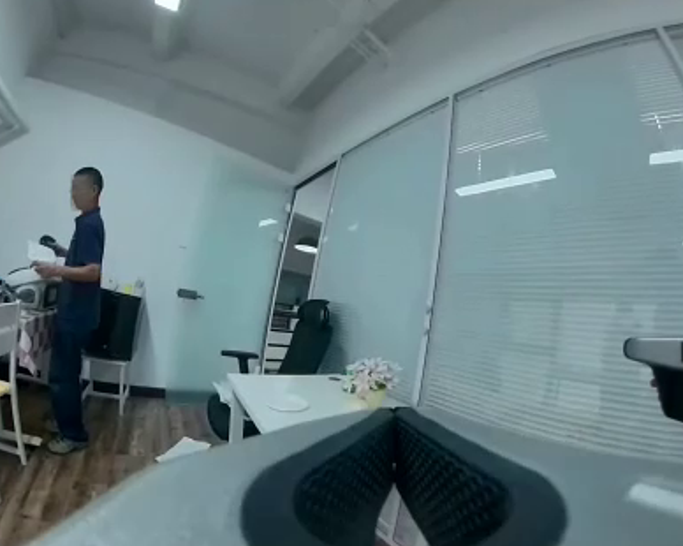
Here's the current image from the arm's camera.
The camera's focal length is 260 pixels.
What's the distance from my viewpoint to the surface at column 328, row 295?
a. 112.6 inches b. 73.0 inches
b
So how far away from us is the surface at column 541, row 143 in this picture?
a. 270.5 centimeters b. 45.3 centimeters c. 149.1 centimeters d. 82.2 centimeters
d
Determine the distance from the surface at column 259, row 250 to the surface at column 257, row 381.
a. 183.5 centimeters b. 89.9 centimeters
a
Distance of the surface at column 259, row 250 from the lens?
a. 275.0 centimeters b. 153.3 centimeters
a
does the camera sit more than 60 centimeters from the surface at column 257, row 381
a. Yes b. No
a
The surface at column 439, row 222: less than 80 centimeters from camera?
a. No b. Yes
a
